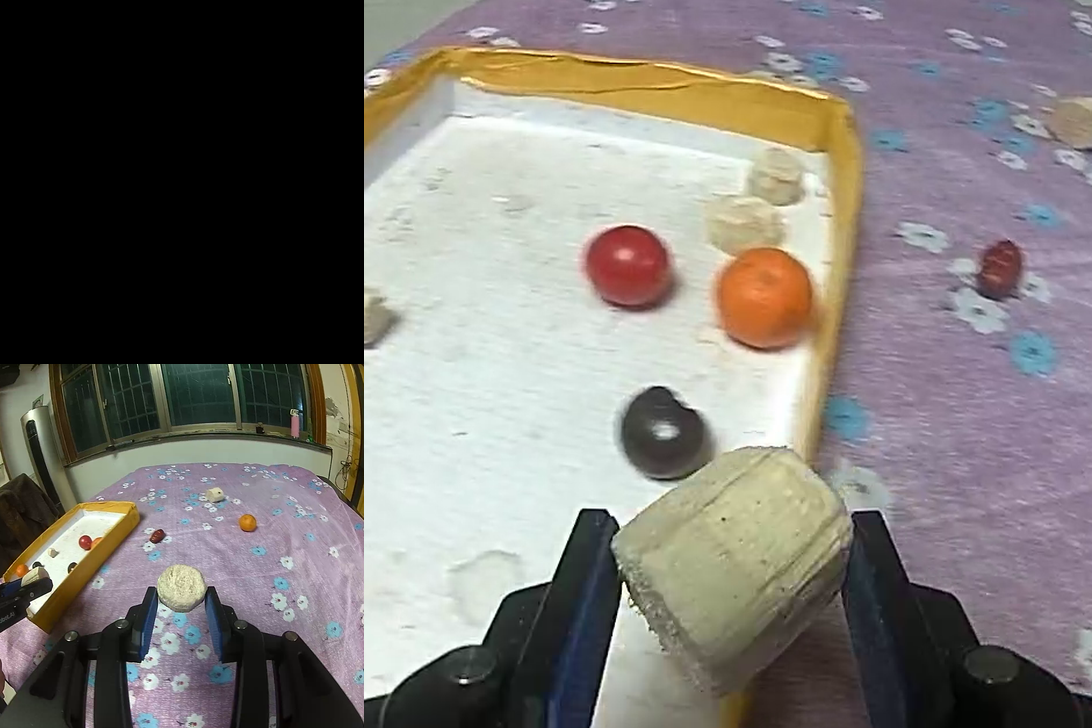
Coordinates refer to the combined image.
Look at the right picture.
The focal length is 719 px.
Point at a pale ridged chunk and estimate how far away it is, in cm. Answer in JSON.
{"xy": [735, 579], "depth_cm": 9.6}
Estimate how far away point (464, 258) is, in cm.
27.1
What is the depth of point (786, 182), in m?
0.302
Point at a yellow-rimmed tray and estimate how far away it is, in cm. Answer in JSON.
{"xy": [846, 164], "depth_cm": 28.0}
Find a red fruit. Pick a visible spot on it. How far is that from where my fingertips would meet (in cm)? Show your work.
Where the fingertips would meet: at (729, 530), depth ≈ 13.1 cm
Red fruit: at (629, 265), depth ≈ 24.4 cm
Forward = object depth − fingertip depth = 24.4 − 13.1 = 11.3 cm
Right of the fingertips ≈ -3.4 cm
Down from the fingertips ≈ -6.2 cm
Distance = √(forward² + right² + down²) = √(11.3² + (-3.4)² + (-6.2)²) = 13.3 cm
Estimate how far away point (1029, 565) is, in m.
0.193
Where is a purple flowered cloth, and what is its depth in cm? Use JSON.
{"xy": [1088, 396], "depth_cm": 24.4}
